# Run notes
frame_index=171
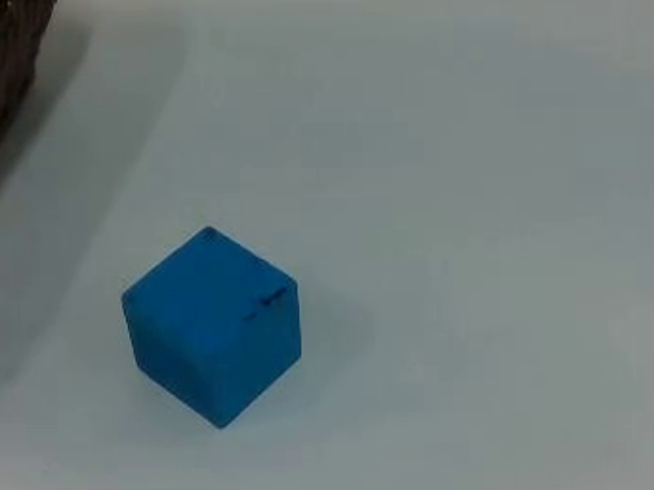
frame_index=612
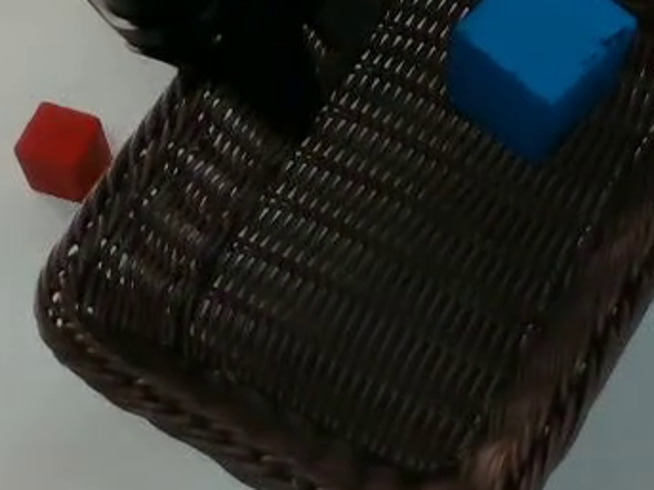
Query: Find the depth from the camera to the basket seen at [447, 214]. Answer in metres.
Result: 0.496
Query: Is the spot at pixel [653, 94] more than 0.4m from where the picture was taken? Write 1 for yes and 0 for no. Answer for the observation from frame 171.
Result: 1
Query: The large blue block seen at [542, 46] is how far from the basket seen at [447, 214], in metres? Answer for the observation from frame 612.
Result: 0.079
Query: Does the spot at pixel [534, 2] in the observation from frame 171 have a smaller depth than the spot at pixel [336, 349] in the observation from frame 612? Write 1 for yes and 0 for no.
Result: 0
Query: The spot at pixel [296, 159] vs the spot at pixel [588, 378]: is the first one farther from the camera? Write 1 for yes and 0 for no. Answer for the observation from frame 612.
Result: 1
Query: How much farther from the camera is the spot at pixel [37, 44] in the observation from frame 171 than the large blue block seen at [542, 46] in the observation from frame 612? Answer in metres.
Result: 0.109
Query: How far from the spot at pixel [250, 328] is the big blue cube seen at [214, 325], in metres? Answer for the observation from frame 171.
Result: 0.014
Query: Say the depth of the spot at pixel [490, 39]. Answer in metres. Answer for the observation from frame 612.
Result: 0.472
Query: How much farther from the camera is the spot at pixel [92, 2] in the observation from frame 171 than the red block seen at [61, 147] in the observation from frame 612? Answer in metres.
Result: 0.164
